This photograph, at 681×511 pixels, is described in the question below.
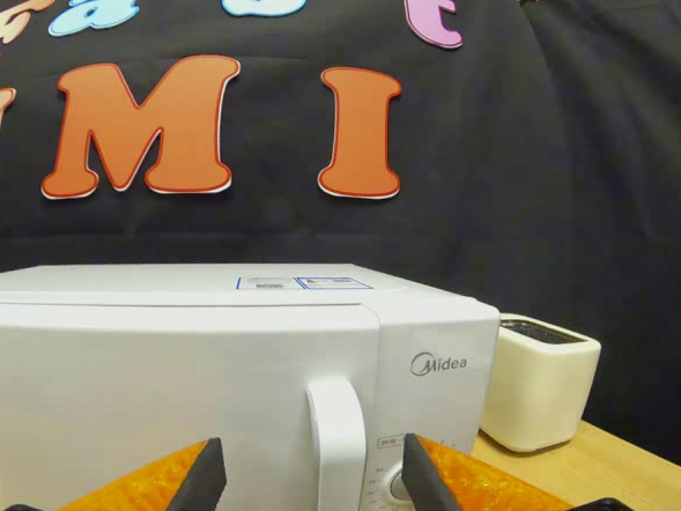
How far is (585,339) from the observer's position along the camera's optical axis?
35.9cm

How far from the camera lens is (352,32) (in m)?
0.672

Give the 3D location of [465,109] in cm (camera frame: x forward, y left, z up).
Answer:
(74.3, -28.4, 37.6)

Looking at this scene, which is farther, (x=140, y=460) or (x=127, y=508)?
(x=140, y=460)

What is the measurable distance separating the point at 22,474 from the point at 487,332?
282mm

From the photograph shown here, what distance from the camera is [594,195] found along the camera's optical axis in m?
0.761

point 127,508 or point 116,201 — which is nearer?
point 127,508

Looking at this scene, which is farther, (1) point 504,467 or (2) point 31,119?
(2) point 31,119

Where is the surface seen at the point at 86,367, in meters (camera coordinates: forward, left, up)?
(0.132, 0.116, -0.056)

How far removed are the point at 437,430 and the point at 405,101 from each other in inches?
28.33

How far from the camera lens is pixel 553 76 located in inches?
32.63

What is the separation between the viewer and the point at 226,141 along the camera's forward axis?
1.967ft

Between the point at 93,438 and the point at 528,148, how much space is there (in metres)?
0.964

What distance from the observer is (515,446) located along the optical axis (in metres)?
0.343

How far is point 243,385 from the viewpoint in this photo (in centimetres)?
14.8

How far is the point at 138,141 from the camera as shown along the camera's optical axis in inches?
21.71

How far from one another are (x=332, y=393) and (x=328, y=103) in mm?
649
